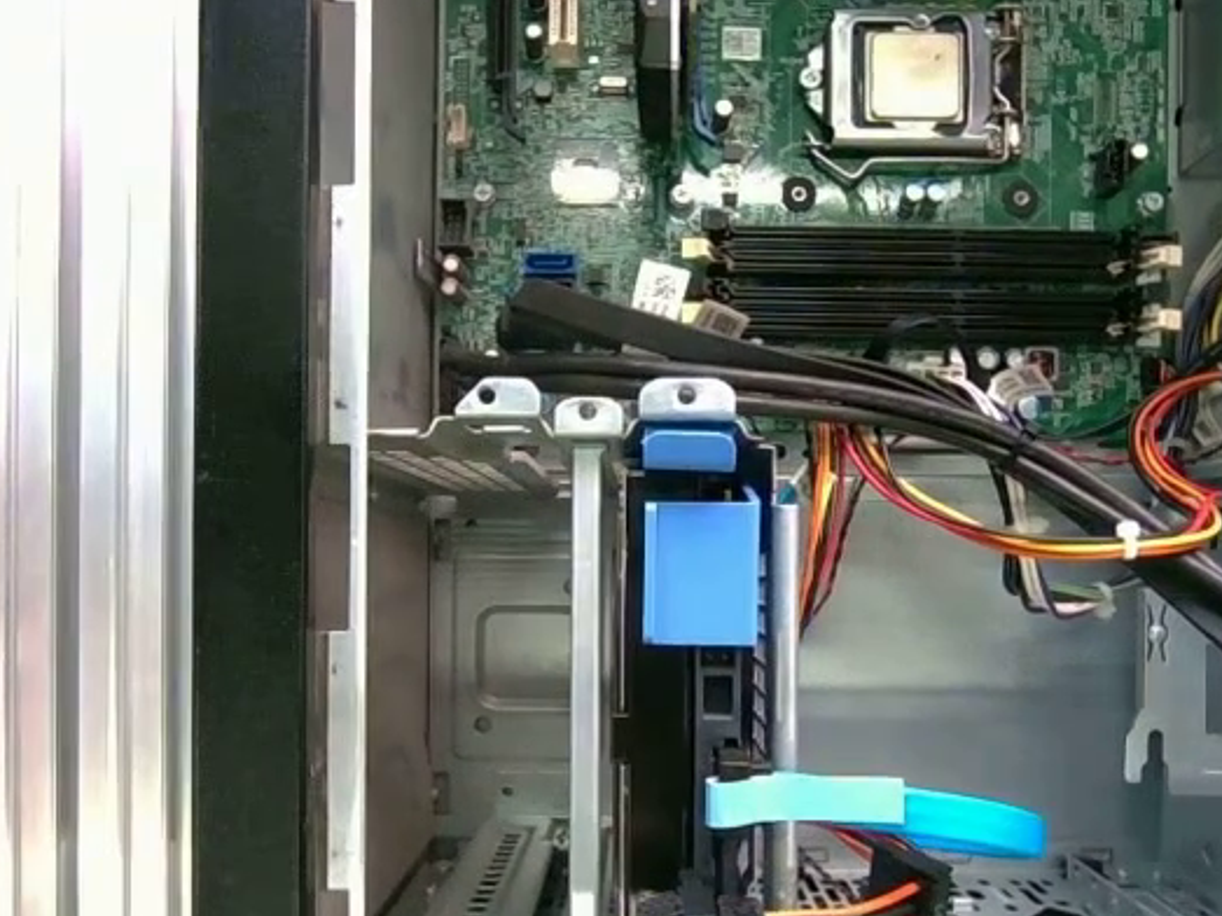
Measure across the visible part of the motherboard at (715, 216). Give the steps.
Real size ≈ 24.3 cm
Edges: (442, 216), (1169, 216)
Size in the image = 1169 - 442 = 727 px
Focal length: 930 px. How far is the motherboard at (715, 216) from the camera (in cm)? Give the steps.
Depth = focal length * real size / size in the image = 930 * 24.3 / 727 = 31.1 cm
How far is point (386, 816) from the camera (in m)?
0.248
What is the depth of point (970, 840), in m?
0.161
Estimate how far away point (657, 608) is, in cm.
16.7
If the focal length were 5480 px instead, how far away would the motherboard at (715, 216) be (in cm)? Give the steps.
Depth = focal length * real size / size in the image = 5480 * 24.3 / 727 = 183.2 cm
